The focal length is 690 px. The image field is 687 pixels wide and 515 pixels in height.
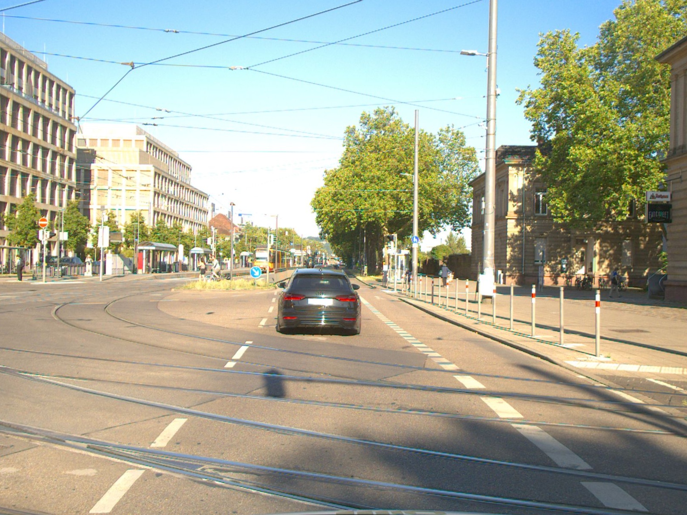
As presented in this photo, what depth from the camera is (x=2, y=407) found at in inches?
281

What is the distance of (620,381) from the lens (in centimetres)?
937

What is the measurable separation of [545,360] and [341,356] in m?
3.40

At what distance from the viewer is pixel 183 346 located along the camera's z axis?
12519 mm

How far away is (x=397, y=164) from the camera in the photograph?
73.5 m

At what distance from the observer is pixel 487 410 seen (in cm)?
732

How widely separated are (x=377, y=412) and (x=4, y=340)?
8877 millimetres

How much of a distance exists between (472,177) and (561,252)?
840 inches

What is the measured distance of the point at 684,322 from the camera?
731 inches

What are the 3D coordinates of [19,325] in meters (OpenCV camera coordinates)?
(-7.44, 1.48, 16.03)

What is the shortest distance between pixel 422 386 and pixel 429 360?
2.36 metres

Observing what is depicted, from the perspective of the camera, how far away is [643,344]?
13451mm

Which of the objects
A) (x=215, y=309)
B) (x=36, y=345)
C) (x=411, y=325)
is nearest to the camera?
(x=36, y=345)

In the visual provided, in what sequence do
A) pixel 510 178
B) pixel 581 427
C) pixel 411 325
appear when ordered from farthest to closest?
pixel 510 178 → pixel 411 325 → pixel 581 427

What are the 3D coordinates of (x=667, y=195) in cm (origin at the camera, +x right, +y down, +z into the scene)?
(1394, -255, 2954)

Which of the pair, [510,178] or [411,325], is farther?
[510,178]

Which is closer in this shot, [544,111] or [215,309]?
[215,309]

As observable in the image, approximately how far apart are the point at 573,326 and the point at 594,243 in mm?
42180

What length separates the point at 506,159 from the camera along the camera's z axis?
56859mm

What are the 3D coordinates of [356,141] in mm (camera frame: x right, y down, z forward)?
(1494, -12545, 78691)

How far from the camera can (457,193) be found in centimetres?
7745

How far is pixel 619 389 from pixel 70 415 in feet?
21.4

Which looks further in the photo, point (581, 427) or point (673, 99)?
point (673, 99)
